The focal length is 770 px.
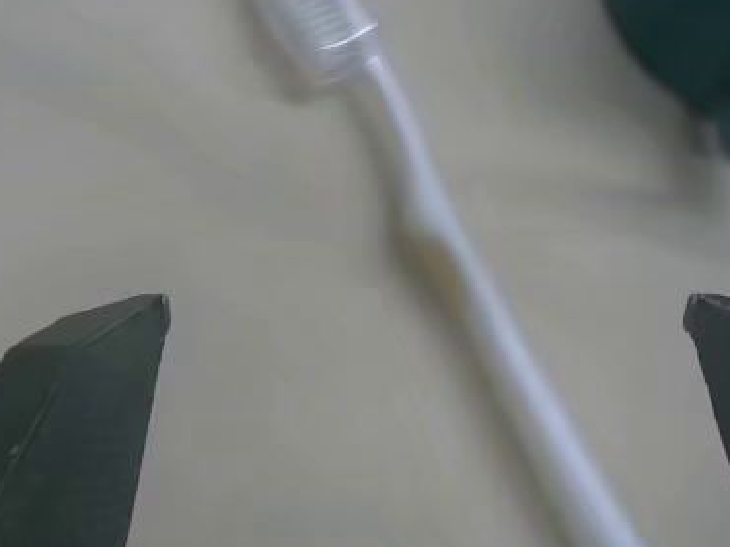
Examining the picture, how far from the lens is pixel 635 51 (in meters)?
0.24

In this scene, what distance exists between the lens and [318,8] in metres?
0.19

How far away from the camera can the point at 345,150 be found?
18.7cm

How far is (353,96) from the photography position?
0.19m

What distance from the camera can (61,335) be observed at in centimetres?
7.8

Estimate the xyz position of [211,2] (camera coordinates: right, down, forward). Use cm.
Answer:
(-3.8, -6.7, 18.9)

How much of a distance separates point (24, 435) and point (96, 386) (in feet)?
0.05

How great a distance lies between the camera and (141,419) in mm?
92

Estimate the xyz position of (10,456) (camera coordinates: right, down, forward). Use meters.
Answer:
(-0.028, 0.014, 0.061)

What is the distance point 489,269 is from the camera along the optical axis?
0.19 meters

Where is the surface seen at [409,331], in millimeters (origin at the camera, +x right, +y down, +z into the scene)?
(10, 13, 175)

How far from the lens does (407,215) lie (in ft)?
0.61

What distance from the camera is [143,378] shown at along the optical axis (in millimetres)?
93
